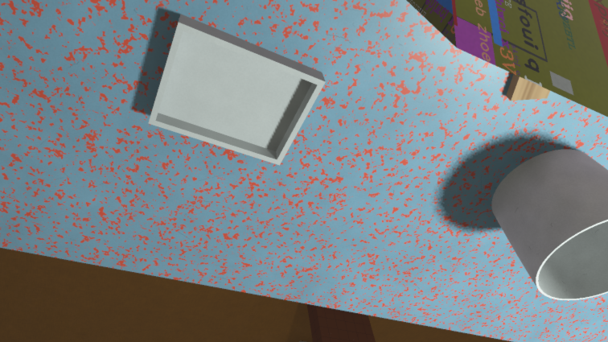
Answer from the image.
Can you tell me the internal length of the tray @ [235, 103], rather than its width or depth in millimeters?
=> 67
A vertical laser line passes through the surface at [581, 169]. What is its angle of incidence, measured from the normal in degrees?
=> 86
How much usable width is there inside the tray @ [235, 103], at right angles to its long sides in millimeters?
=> 48
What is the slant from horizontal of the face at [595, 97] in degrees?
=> 63
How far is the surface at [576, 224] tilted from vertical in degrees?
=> 1
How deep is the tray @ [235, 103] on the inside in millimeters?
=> 8
